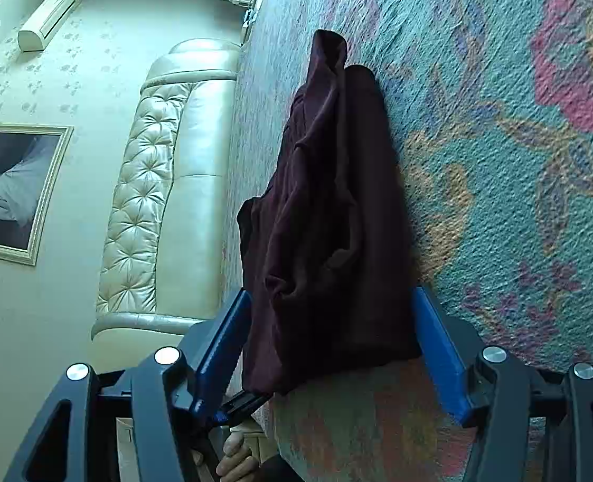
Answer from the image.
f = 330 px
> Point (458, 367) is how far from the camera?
2.9 inches.
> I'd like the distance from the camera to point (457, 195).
4.5 inches.
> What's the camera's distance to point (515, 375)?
2.4 inches.
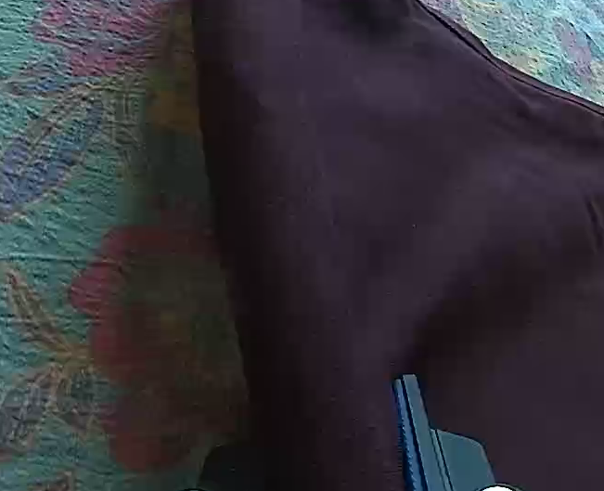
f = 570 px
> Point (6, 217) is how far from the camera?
4.9 inches.
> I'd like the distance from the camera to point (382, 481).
3.4 inches.
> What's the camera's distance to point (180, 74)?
6.6 inches.
